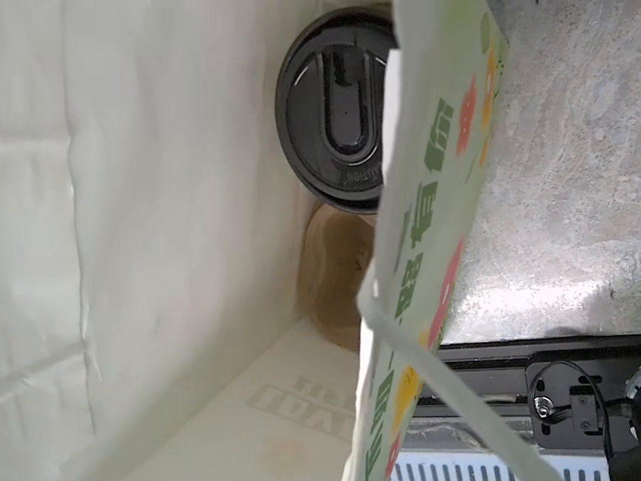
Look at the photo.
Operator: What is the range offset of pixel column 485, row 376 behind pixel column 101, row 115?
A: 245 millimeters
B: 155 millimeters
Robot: B
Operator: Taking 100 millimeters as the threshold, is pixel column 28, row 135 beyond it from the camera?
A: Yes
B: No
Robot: A
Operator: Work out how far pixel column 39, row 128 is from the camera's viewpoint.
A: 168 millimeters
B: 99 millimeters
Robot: A
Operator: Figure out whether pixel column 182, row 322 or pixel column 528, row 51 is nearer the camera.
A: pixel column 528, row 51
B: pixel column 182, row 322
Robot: B
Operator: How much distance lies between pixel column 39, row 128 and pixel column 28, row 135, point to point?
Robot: 4 millimeters.
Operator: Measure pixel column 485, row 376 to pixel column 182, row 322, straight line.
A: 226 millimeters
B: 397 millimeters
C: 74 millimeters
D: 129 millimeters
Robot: A
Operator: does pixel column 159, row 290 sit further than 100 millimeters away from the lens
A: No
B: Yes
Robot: B
